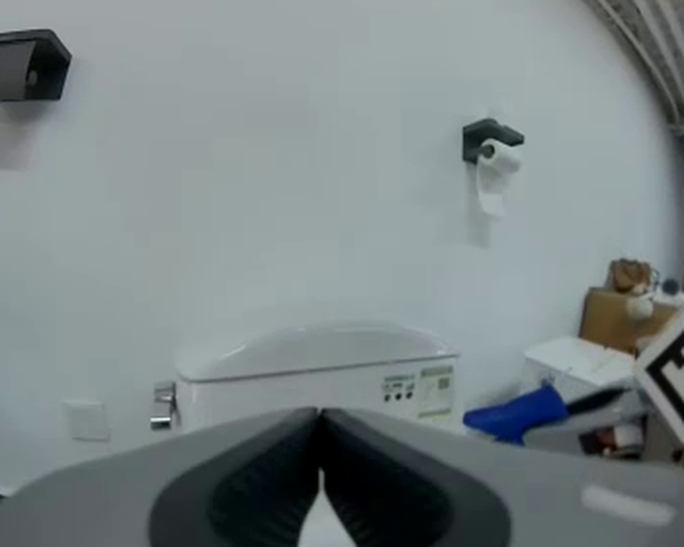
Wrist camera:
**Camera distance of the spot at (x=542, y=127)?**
93.4 cm

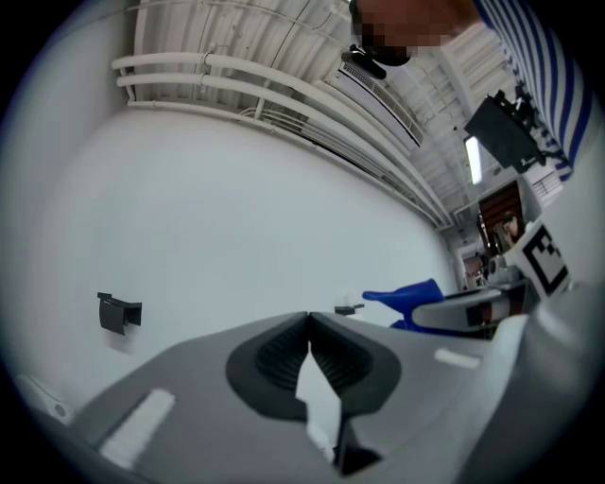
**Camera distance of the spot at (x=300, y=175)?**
109.7 cm

